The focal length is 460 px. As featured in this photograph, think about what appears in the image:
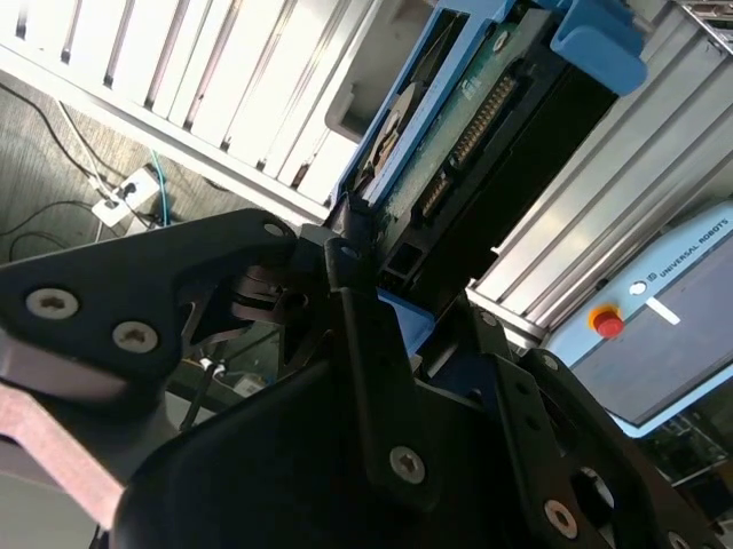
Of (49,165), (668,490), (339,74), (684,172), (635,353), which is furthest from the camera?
(49,165)

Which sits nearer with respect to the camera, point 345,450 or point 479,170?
point 345,450

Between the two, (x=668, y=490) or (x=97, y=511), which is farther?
(x=668, y=490)

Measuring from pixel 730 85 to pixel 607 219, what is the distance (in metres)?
0.157

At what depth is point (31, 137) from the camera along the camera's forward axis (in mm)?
1309

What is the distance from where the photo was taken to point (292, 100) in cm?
43.8

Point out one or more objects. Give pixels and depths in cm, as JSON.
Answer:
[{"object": "disk", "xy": [481, 126], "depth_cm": 10.8}]

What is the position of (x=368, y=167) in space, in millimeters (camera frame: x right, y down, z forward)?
(2, -43, 188)

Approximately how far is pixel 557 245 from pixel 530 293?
6.8 centimetres

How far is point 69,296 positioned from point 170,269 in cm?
1.8

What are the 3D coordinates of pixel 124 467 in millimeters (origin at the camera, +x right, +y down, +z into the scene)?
(-32, 26, 60)

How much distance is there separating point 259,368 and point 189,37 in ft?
4.814

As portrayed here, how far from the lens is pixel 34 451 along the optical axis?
2.51 inches

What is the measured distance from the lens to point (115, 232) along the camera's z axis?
4.759 ft

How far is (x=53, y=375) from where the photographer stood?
0.061 meters

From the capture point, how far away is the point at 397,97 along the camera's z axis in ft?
0.645

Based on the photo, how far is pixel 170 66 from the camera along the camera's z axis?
1.389ft

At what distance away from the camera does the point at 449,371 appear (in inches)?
4.76
